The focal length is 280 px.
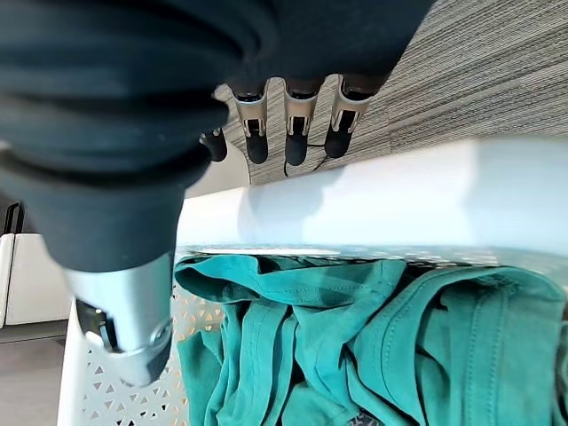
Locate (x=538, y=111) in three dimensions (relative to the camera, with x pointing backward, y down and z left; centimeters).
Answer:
(-42.0, -17.4, -40.6)

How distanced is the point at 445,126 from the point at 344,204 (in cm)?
54.8

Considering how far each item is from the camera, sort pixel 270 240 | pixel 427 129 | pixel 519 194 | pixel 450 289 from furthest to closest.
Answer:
pixel 427 129 → pixel 450 289 → pixel 270 240 → pixel 519 194

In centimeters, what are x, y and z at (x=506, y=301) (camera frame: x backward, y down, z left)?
(-9.9, 2.7, -8.3)

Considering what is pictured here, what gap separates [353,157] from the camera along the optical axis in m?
0.623

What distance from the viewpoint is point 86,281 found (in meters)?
0.060

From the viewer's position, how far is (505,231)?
57 mm

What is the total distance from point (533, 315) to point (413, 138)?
20.52 inches

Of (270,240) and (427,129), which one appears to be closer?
(270,240)

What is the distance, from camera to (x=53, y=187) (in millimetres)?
48

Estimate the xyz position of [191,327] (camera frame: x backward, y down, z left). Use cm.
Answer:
(-21.5, 7.8, 6.1)

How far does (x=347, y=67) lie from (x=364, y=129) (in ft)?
1.924

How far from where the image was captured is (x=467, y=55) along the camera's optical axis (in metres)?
0.492

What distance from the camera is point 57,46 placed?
0.035m

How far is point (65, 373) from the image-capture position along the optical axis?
162mm

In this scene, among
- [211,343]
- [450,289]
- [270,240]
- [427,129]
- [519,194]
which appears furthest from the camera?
[427,129]

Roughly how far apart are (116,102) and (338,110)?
0.105 meters

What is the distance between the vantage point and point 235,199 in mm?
95

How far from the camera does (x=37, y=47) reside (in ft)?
0.114

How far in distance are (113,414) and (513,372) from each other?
0.710 ft

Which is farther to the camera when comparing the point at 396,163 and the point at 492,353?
the point at 492,353

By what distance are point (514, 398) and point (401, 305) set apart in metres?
0.044

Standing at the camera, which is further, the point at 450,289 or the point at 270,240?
the point at 450,289
